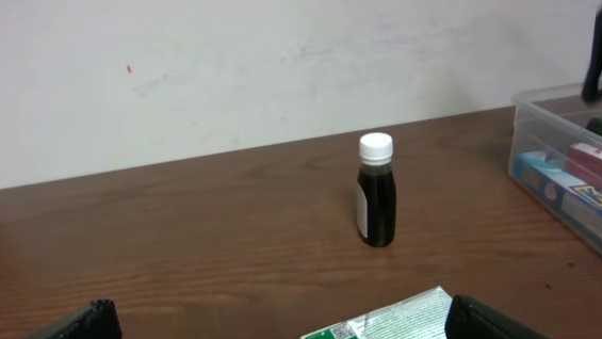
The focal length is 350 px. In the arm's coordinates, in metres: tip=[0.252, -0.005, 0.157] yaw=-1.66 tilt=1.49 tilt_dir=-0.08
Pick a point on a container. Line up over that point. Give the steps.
Container: pixel (562, 155)
Where the gripper would land: below the picture
Gap right in the picture ~ 0.274 m
Gap up in the picture ~ 0.246 m
Picture right, in the arm's axes = (cos(yaw), sin(yaw)) = (cos(-1.66), sin(-1.66)) = (-0.089, -0.996)
Picture up, in the arm's axes = (-sin(yaw), cos(yaw)) = (0.996, -0.089)
Move = gap right * picture right + gap up * picture up = 0.274 * (-0.089, -0.996) + 0.246 * (0.996, -0.089) = (0.221, -0.295) m
Target = tip + move = (0.252, -0.005) + (0.221, -0.295) = (0.473, -0.300) m
Length of the move = sqrt(0.221**2 + (-0.295)**2) = 0.369 m
Lined up already (within 0.02 m)? 0.369 >= 0.02, so no
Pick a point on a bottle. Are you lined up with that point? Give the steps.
Bottle: pixel (376, 195)
Where the gripper would land: below the picture
Gap right in the picture ~ 0.085 m
Gap up in the picture ~ 0.217 m
Picture right, in the arm's axes = (cos(yaw), sin(yaw)) = (cos(-1.66), sin(-1.66)) = (-0.089, -0.996)
Picture up, in the arm's axes = (-sin(yaw), cos(yaw)) = (0.996, -0.089)
Move = gap right * picture right + gap up * picture up = 0.085 * (-0.089, -0.996) + 0.217 * (0.996, -0.089) = (0.209, -0.104) m
Target = tip + move = (0.252, -0.005) + (0.209, -0.104) = (0.461, -0.109) m
Length of the move = sqrt(0.209**2 + (-0.104)**2) = 0.233 m
Lined up (within 0.02 m)? 0.233 >= 0.02, so no
